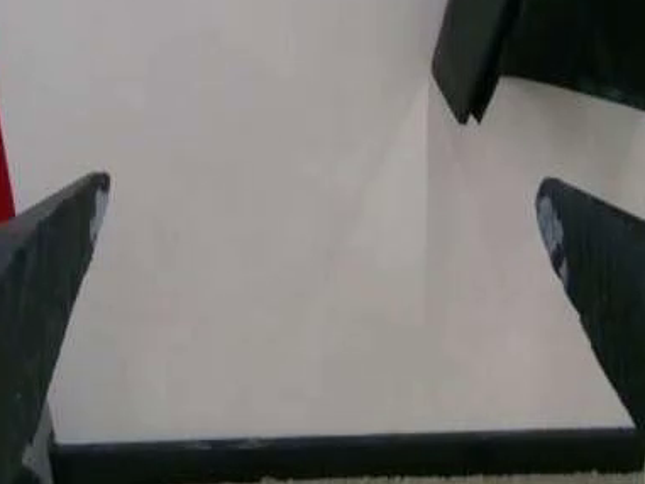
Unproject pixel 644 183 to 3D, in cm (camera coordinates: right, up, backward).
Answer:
(34.2, 4.8, -60.9)

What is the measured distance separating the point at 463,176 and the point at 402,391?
8.58 inches

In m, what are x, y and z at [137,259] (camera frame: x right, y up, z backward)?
(-0.204, -0.015, -0.589)

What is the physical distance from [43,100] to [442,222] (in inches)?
16.83

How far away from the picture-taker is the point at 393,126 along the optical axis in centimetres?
55.8

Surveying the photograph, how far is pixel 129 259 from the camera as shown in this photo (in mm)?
588

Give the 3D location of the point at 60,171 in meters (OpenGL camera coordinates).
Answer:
(-0.275, 0.055, -0.547)

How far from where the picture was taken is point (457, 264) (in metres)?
0.626

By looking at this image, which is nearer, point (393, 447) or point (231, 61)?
point (231, 61)

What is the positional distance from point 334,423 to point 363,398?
0.147 ft

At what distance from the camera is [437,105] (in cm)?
55.7

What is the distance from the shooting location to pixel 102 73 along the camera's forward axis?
508 mm

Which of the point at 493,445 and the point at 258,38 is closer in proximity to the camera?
the point at 258,38

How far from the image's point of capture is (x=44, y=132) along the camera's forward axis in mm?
528

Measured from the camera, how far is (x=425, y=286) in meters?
0.634

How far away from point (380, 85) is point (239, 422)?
0.357 meters

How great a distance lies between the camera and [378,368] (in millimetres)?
669

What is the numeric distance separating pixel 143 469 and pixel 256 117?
0.384 meters

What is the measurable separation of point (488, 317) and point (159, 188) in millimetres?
389

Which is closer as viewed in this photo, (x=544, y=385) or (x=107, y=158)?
(x=107, y=158)

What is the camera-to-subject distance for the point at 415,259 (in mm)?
619
